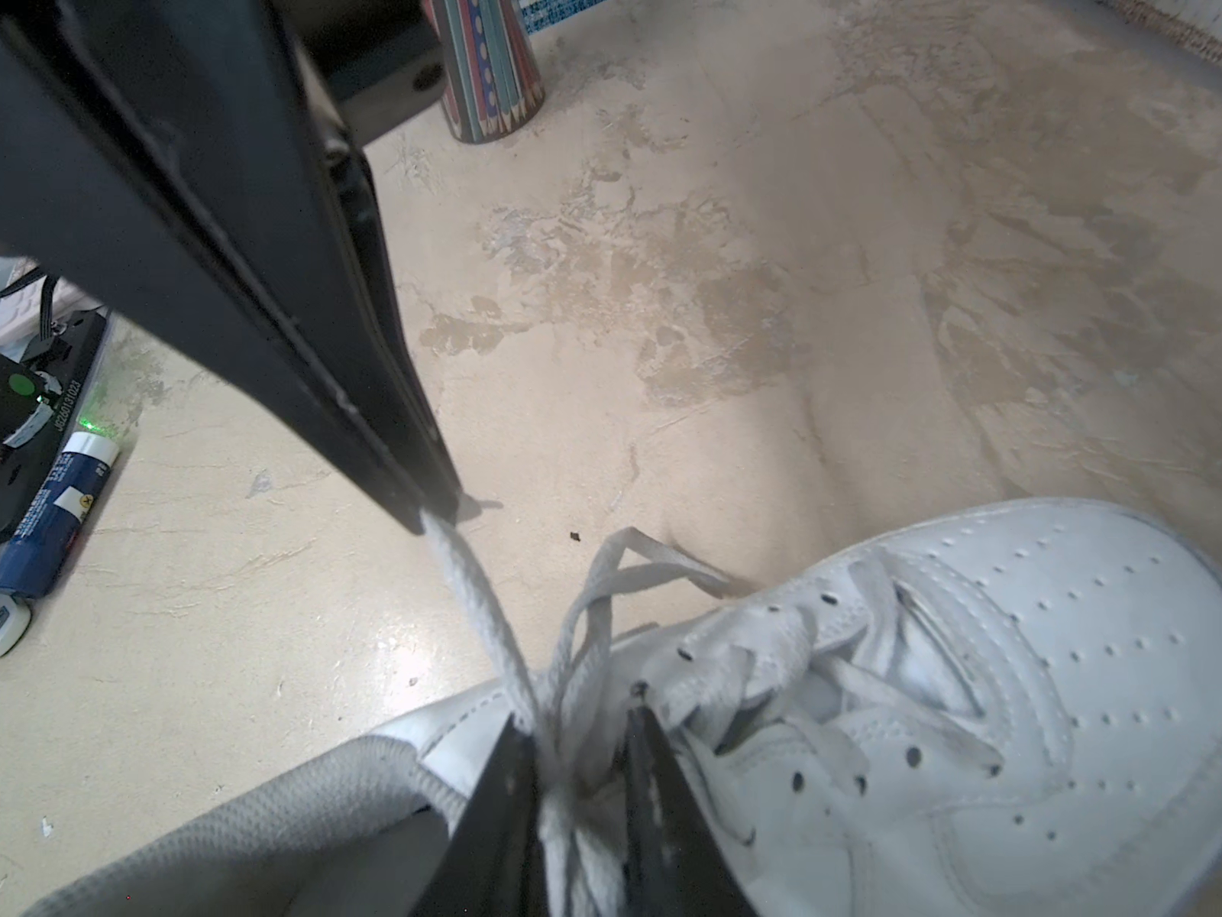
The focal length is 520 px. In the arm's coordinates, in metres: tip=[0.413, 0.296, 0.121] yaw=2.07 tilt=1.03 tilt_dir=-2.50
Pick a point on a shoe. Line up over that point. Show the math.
Shoe: at (969, 724)
Spot straight below the gripper: (581, 747)
Offset right in the image ≈ 0.078 m
Offset up in the image ≈ 0.004 m
Image right, in the arm's axes = (cos(yaw), sin(yaw)) = (cos(2.07), sin(2.07)) = (-0.479, 0.878)
Image up, in the arm's axes = (-sin(yaw), cos(yaw)) = (-0.878, -0.479)
Move = offset right · image right + offset up · image up = 0.078 · (-0.479, 0.878) + 0.004 · (-0.878, -0.479) = (-0.041, 0.067) m
Goal = tip + move = (0.413, 0.296) + (-0.041, 0.067) = (0.372, 0.363) m
Distance to move = √((-0.041)² + 0.067²) = 0.079 m
Lined up before the move (within 0.02 m)? 0.079 ≥ 0.02, so no
